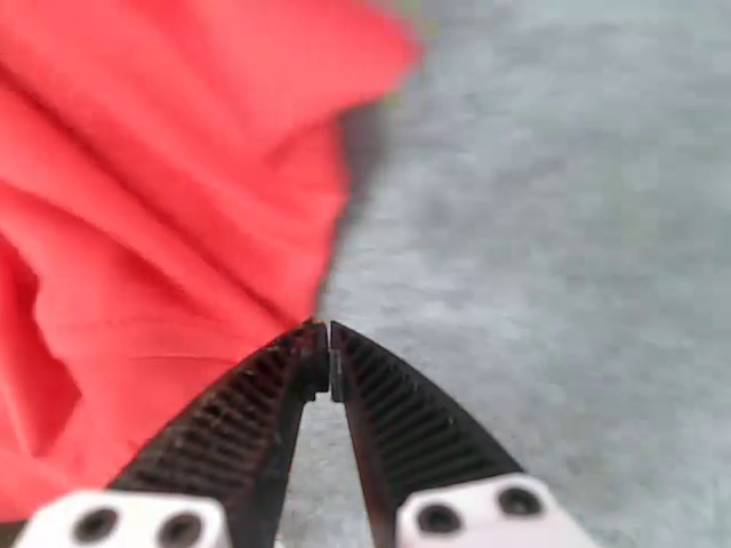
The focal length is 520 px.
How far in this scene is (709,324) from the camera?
155 mm

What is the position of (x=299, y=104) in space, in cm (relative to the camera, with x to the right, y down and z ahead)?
(-1.4, -4.0, 12.7)

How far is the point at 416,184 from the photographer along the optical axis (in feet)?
0.456

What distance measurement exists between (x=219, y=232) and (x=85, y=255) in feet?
0.126

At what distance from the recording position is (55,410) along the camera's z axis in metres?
0.181

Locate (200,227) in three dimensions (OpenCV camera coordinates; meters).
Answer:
(-0.045, -0.011, 0.149)

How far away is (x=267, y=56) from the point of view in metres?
0.122

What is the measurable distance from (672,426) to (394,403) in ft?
0.412

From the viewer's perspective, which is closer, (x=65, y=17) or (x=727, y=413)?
(x=65, y=17)

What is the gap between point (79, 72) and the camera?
12.8 centimetres

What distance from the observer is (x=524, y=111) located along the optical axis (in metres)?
0.128

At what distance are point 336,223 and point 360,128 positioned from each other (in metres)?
0.028

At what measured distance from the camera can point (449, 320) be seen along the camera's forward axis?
6.31 inches

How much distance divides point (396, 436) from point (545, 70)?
9.1 cm

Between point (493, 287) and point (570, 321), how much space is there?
1.05 inches

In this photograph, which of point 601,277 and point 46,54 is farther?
point 601,277

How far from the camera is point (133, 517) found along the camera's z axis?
7.1 centimetres

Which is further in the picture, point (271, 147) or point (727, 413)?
point (727, 413)

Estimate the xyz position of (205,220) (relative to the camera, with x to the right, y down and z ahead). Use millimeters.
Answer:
(-44, -13, 147)

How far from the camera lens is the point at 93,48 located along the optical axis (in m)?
0.125

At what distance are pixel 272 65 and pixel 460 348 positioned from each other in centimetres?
10.0

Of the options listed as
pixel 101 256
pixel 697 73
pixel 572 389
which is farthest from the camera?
pixel 572 389

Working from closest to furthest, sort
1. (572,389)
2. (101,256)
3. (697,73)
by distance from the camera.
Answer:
(697,73) < (101,256) < (572,389)
